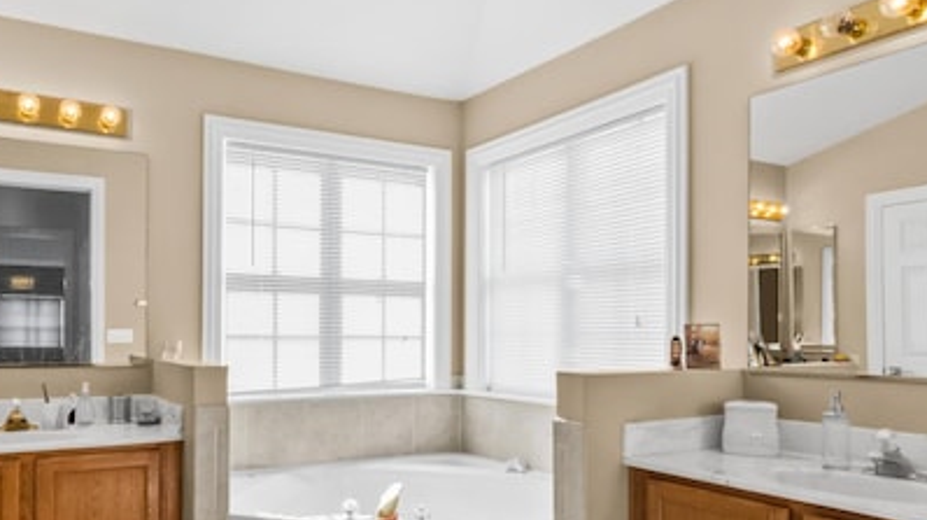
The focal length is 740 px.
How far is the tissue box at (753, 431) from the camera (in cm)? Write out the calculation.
Endpoints: (721, 429), (779, 429)
Actual span ≈ 18.9 cm
Span in the image = 779 − 721 = 58 px
Depth = focal length × actual span / span in the image = 740 × 18.9 / 58 = 241.1 cm
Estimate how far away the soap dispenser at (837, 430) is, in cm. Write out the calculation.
Endpoints: (836, 391), (835, 469)
Actual span ≈ 24.1 cm
Span in the image = √((836 − 835)² + (469 − 391)²) = 78 px
Depth = focal length × actual span / span in the image = 740 × 24.1 / 78 = 228.6 cm
